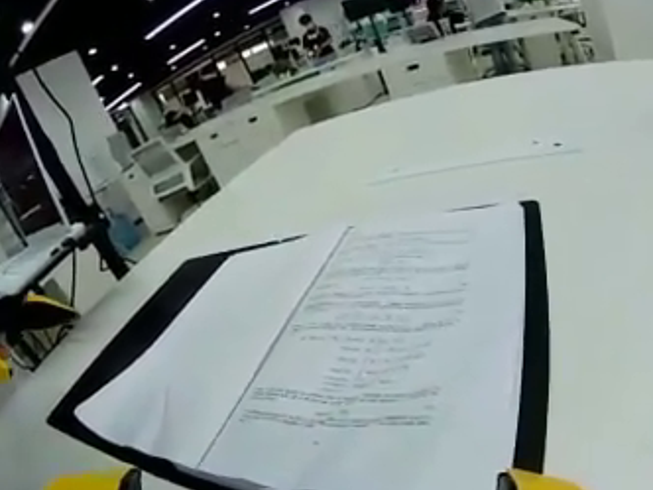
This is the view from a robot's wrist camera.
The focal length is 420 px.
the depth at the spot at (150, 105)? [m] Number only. 5.137
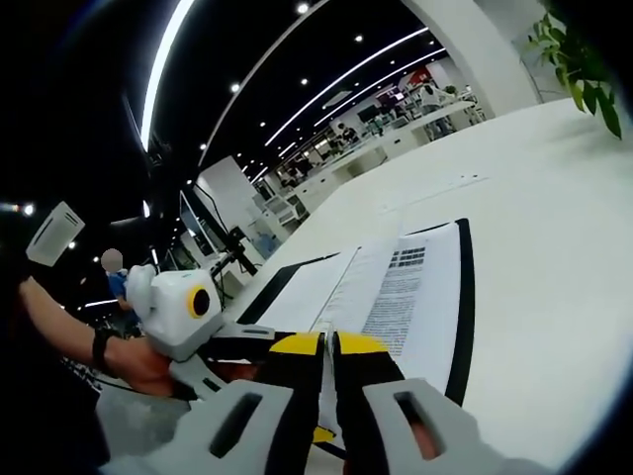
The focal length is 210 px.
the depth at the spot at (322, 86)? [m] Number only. 4.060
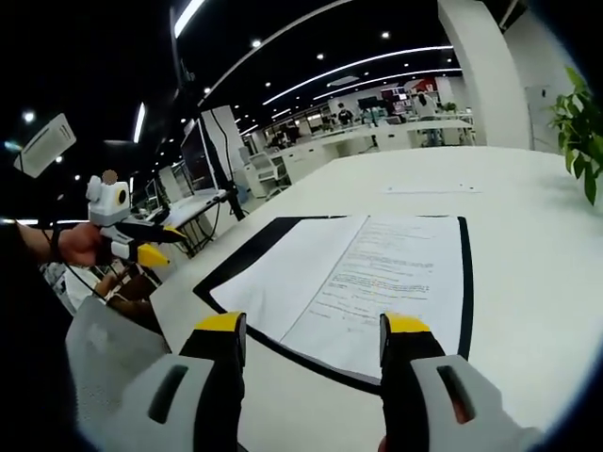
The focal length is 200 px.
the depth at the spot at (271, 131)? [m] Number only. 5.154
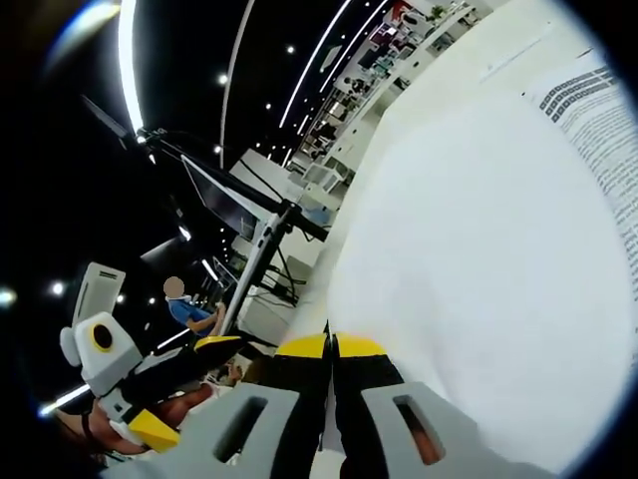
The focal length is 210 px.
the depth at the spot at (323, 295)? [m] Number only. 0.329
